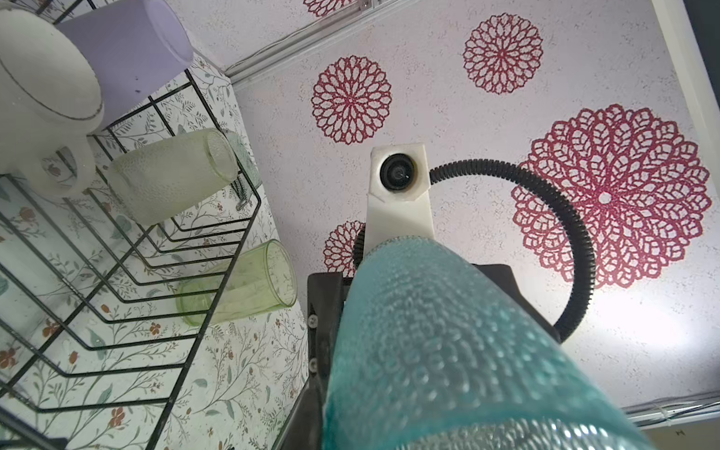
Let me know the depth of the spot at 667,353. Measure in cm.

Looks like 75.3 cm.

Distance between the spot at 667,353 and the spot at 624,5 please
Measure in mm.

The distance is about 711 mm.

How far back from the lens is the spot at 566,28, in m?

0.737 m from the camera.

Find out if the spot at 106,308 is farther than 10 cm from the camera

yes

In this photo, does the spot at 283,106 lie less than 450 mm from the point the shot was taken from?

no

